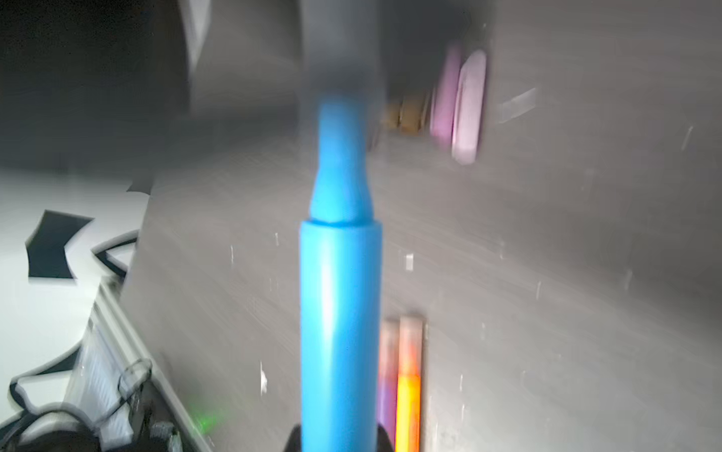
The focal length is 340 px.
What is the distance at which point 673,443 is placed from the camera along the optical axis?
0.164m

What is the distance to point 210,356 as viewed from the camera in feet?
1.137

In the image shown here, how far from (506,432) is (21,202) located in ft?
1.980

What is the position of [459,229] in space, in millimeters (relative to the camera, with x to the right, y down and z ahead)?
(65, 3, 234)

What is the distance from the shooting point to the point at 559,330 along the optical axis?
0.195 metres

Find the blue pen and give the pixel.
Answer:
(339, 319)

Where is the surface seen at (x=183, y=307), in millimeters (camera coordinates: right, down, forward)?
(-213, 92, 385)

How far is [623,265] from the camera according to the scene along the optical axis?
0.187 meters

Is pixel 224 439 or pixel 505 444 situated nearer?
pixel 505 444

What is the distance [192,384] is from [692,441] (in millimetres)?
397

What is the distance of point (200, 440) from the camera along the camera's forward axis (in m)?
0.332

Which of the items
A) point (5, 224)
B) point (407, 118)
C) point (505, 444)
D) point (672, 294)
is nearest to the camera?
point (672, 294)

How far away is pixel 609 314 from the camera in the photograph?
0.186 m

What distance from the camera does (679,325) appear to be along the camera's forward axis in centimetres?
17.2

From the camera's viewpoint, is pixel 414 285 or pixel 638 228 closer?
pixel 638 228

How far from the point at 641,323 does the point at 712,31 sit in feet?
0.462

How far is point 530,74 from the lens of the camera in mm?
229

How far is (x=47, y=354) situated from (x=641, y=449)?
2.388 ft
